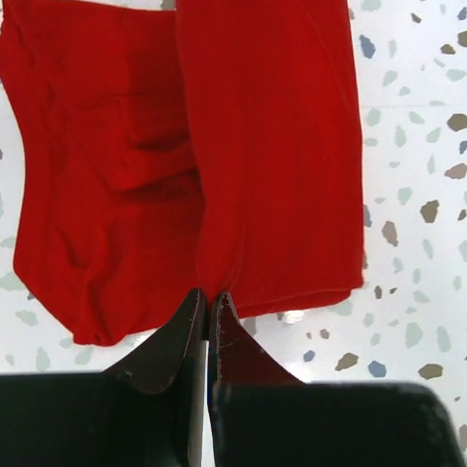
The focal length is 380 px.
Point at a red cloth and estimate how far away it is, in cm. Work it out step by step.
Pixel: (125, 228)
Edge pixels: (26, 174), (360, 141)
Apparent size = sqrt((360 - 26)**2 + (174 - 141)**2) = 336 px
True size ~ 23.7 cm
Distance = focal length * true size / apparent size = 380 * 23.7 / 336 = 26.8 cm
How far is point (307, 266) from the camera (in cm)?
25.1
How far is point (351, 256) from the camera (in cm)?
26.9
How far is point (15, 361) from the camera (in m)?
0.267
